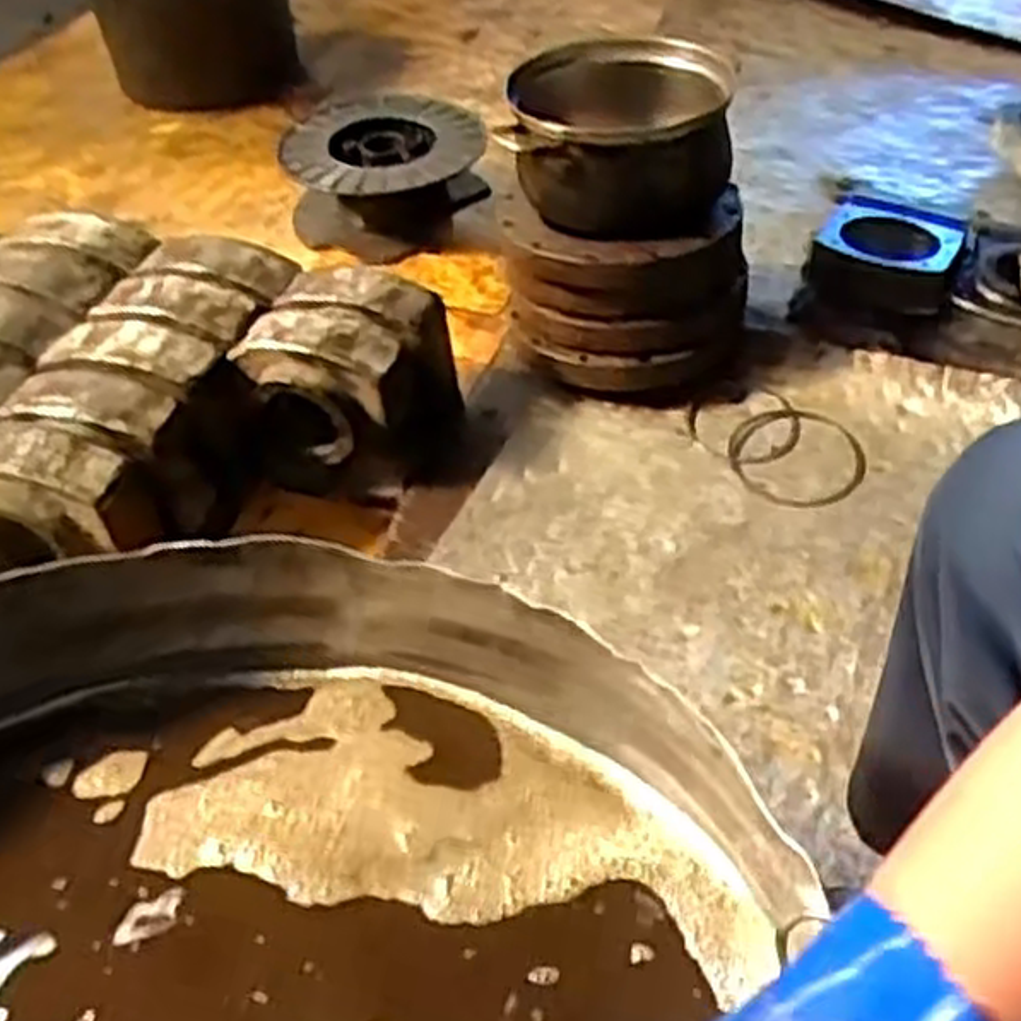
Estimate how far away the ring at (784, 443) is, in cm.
121.4
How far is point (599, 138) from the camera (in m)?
1.158
